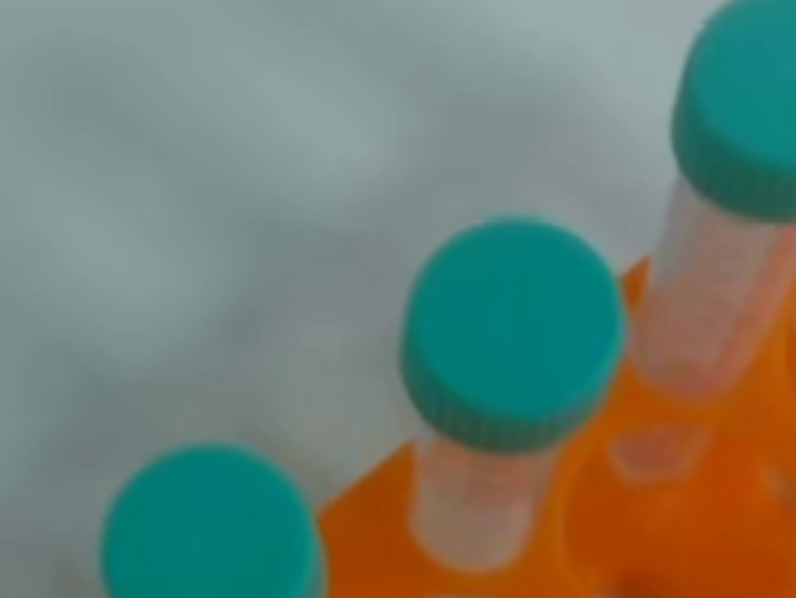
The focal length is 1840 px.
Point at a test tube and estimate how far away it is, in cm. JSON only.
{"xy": [513, 334], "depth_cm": 17.3}
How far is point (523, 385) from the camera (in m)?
0.172
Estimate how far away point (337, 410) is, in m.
0.295
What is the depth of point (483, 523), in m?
0.214
